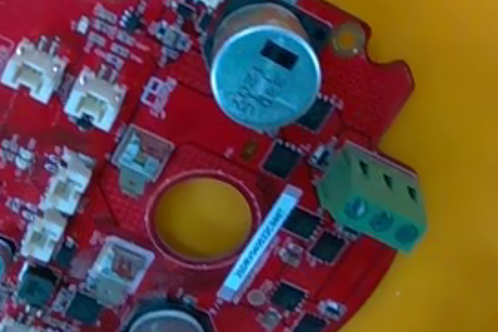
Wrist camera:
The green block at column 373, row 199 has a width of 1.9 centimetres.
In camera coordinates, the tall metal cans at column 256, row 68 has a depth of 10.4 centimetres.
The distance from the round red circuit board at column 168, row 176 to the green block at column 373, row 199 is 3.7 centimetres.
